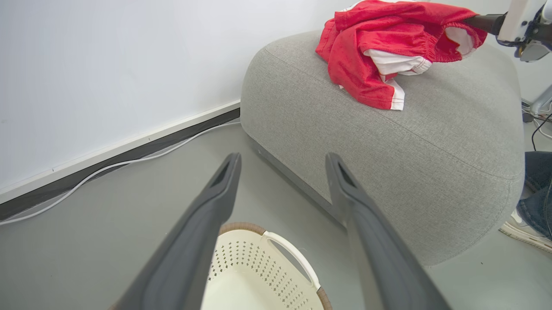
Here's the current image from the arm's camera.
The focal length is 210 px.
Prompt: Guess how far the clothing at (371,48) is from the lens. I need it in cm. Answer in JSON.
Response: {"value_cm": 27}

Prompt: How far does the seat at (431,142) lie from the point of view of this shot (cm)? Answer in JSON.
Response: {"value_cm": 28}

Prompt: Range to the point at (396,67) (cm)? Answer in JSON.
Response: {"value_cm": 28}

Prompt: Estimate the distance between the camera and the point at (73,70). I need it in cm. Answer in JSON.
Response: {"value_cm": 34}

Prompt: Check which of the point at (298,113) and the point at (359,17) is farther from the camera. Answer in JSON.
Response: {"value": "point at (298,113)"}

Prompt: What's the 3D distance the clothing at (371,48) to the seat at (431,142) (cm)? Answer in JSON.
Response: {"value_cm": 15}

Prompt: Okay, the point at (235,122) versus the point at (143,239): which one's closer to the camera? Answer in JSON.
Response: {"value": "point at (143,239)"}

